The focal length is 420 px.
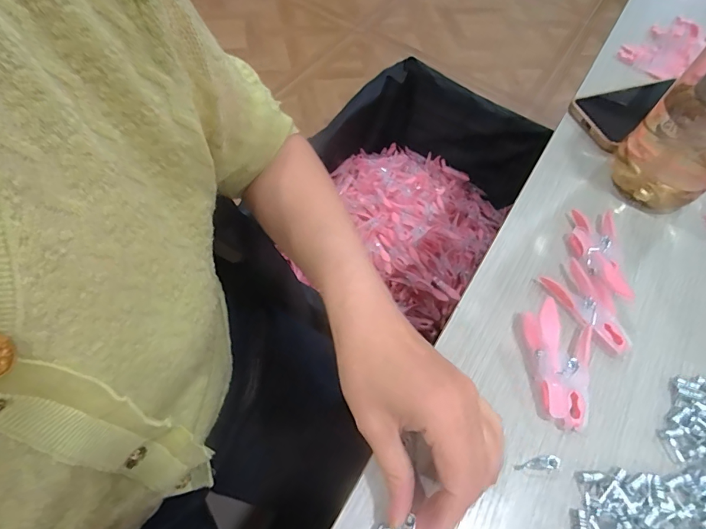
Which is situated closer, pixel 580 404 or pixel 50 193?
pixel 50 193

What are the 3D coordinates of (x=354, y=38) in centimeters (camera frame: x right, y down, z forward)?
(0.7, -89.9, 168.0)

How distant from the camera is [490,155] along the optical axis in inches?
41.95

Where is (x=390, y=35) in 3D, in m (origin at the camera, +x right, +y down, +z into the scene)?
(0.149, -0.904, 1.664)

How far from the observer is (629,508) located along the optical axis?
0.853 feet

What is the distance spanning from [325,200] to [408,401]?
0.173 meters

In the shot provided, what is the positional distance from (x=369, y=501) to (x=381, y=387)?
0.264 ft

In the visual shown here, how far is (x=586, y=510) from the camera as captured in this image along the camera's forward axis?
10.27 inches

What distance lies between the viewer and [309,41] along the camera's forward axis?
180.0 centimetres

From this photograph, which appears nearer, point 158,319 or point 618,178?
point 158,319

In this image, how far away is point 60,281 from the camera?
0.180 m

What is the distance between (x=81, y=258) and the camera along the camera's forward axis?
0.185 m

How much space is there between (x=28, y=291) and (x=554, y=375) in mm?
304

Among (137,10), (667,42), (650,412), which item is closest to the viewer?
(137,10)

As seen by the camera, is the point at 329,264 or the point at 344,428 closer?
the point at 329,264

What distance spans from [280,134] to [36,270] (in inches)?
8.67

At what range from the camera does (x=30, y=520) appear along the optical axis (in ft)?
0.678

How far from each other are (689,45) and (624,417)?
490 millimetres

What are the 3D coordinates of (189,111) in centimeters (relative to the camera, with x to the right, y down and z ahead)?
(-8.8, -8.3, 22.8)

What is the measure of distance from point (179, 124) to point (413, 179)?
752 millimetres

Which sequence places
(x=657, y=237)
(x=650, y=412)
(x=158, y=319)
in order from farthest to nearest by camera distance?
(x=657, y=237), (x=650, y=412), (x=158, y=319)

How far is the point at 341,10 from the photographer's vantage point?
1774 mm

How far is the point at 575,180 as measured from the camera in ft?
1.355
